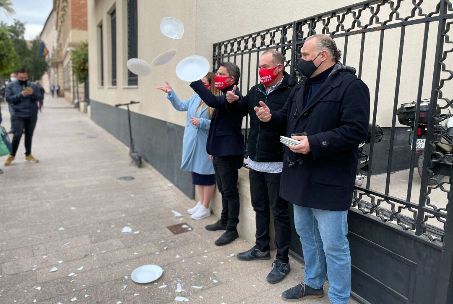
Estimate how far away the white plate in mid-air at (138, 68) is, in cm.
414.8
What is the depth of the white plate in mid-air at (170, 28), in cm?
359.4
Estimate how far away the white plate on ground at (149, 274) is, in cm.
311.5
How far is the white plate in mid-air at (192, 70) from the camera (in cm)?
331.4
